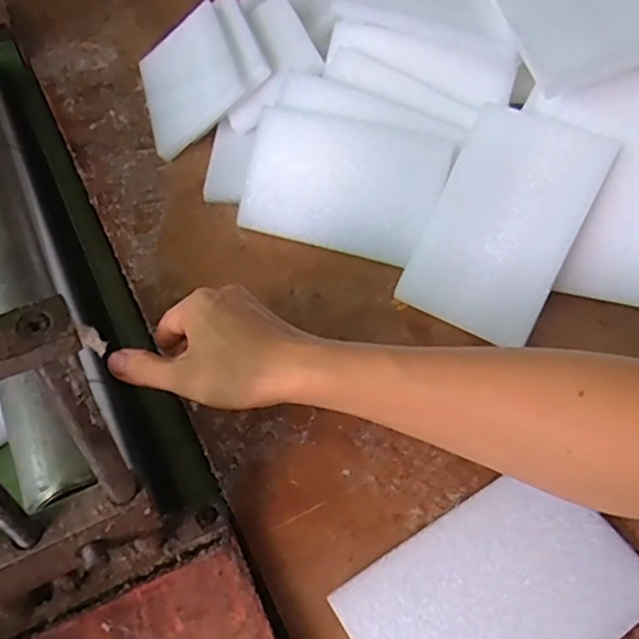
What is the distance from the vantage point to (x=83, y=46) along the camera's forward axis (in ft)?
2.557

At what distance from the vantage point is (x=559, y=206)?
0.481m

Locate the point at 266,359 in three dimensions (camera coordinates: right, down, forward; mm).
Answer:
(-31, 23, 362)

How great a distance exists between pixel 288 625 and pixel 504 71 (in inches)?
17.72

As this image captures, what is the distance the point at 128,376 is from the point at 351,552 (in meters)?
0.182

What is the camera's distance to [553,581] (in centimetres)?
37.6

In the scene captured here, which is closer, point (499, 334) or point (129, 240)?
point (499, 334)

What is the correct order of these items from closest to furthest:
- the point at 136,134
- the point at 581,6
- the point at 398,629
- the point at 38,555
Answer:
1. the point at 38,555
2. the point at 398,629
3. the point at 581,6
4. the point at 136,134

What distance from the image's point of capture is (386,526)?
417mm

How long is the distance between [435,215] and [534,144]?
0.304 feet

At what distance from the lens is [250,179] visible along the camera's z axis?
56.8cm

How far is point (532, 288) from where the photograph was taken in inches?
19.19

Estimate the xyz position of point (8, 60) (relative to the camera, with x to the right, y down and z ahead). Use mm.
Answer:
(-364, -304, 737)

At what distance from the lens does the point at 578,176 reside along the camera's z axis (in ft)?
1.565

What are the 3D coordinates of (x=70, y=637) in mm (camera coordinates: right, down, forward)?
(-141, 180, 355)

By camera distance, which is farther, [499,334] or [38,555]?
[499,334]

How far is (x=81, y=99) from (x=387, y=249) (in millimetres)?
417

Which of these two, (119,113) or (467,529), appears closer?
(467,529)

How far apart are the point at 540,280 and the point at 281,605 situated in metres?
0.300

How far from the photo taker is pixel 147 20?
82.5 centimetres

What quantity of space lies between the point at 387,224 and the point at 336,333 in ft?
0.333

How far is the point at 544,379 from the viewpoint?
31.7 cm

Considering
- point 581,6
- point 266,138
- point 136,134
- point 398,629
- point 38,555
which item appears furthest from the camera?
point 136,134
